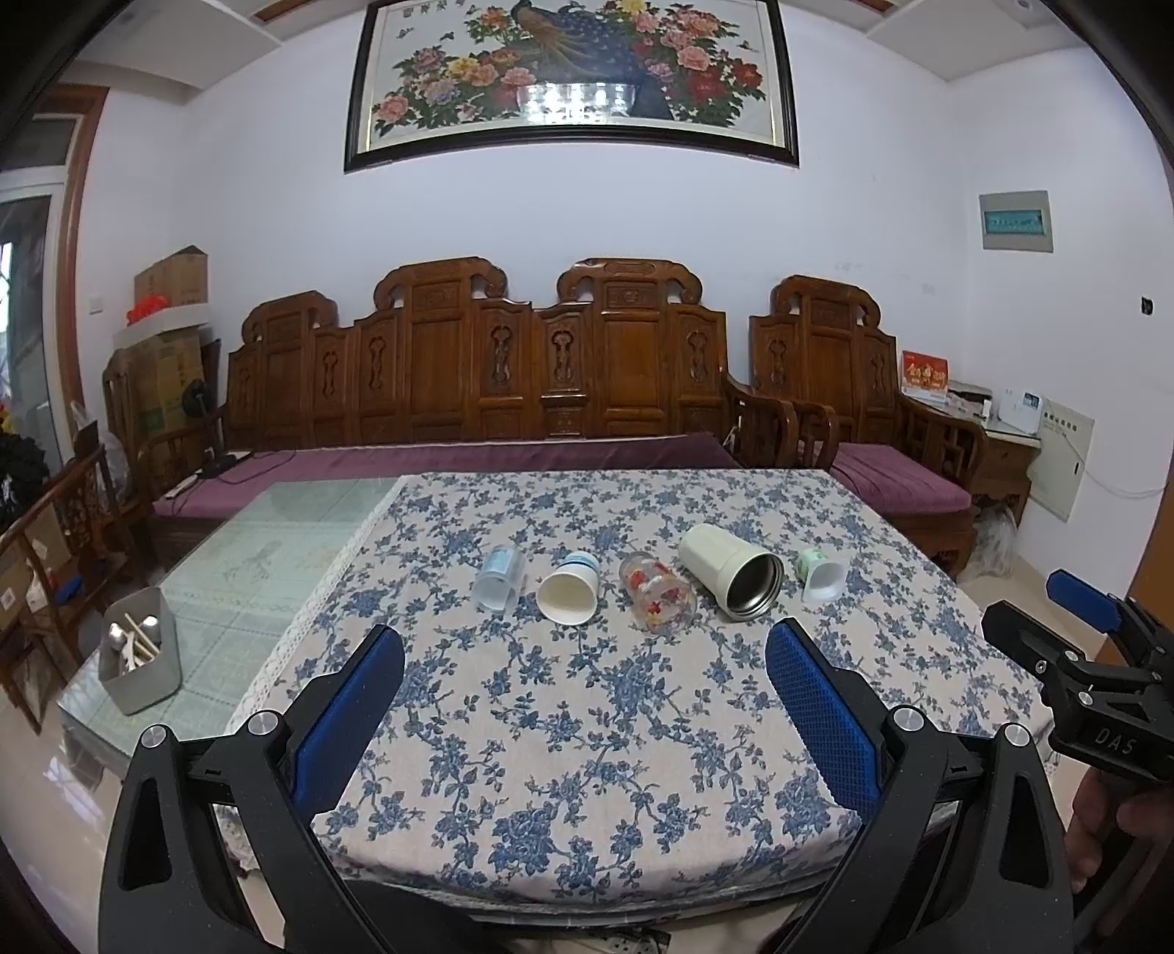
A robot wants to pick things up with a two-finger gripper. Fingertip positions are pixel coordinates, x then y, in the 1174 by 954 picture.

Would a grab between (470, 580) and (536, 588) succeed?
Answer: Yes

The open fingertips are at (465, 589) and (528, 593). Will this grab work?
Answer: Yes

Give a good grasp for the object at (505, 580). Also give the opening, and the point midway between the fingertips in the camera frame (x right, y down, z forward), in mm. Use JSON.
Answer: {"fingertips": [[469, 582], [536, 582]], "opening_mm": 88, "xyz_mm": [-106, 106, 559]}

